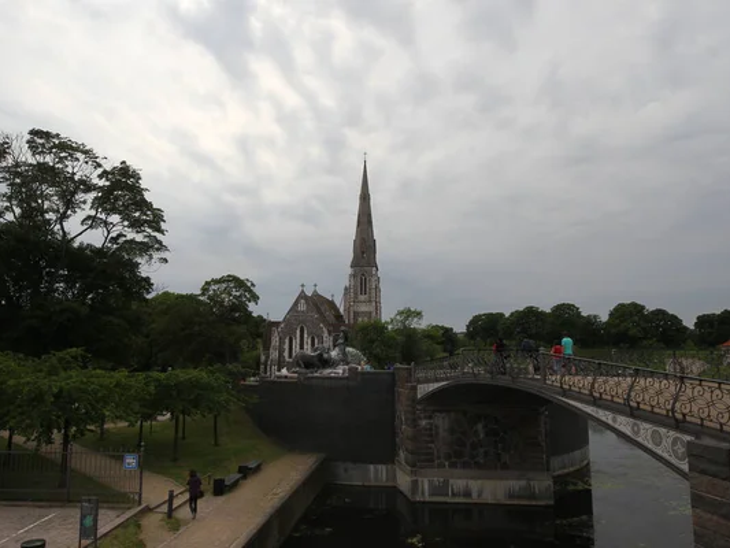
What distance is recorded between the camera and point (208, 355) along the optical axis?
43.4 metres

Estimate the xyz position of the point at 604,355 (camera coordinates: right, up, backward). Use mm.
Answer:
(8960, -3053, -19338)

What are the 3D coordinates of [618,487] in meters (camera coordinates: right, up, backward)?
(13.45, -11.32, -27.46)

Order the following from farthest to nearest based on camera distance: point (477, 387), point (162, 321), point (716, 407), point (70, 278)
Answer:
point (162, 321)
point (70, 278)
point (477, 387)
point (716, 407)

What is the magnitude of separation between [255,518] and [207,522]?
1.61 meters

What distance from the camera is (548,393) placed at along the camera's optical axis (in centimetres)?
1469

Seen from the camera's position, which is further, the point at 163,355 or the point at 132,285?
the point at 163,355

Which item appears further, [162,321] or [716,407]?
[162,321]

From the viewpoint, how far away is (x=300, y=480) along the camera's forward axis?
23.3 metres

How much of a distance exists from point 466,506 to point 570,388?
14.0 m

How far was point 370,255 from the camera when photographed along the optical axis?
74998mm

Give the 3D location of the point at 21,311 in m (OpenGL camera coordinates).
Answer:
(-16.30, -1.79, -24.64)

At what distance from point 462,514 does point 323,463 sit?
818 cm

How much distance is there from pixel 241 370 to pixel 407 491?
14.4m

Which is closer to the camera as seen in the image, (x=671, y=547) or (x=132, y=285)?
(x=671, y=547)

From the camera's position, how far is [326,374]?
30.9 meters

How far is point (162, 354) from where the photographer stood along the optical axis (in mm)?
44098

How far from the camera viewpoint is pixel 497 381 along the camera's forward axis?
1832cm

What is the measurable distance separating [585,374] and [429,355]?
46555mm

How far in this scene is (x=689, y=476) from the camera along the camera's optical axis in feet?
29.3

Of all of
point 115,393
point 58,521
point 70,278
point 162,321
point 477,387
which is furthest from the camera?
point 162,321

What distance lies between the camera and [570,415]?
29.3m

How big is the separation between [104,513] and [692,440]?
1599cm
